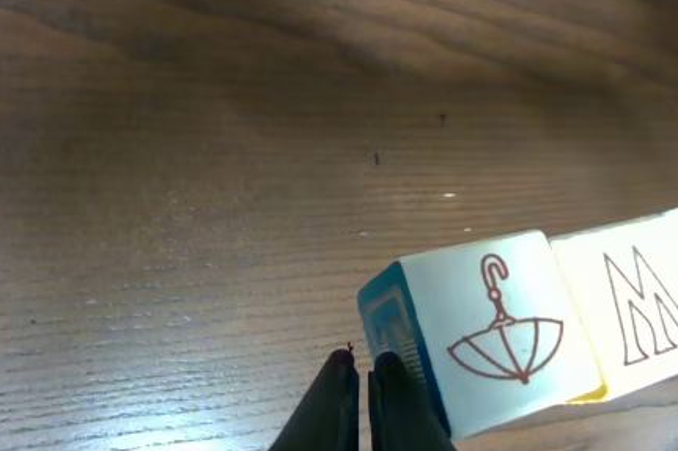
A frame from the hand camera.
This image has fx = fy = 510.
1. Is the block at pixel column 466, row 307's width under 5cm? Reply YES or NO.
YES
